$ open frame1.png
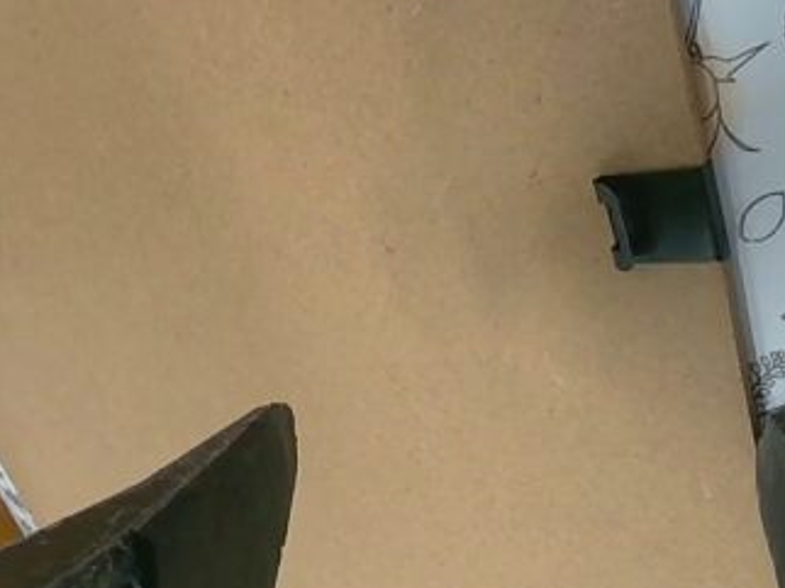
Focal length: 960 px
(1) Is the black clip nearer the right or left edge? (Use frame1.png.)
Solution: right
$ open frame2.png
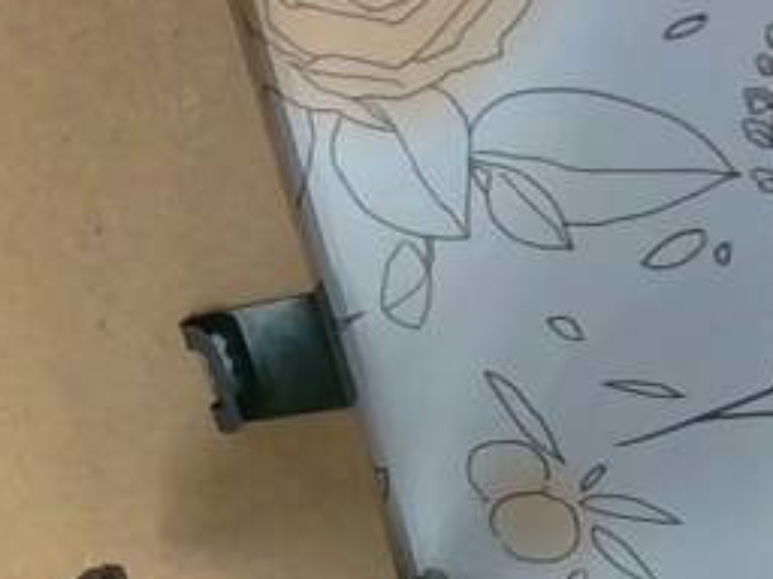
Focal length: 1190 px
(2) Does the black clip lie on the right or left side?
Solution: left
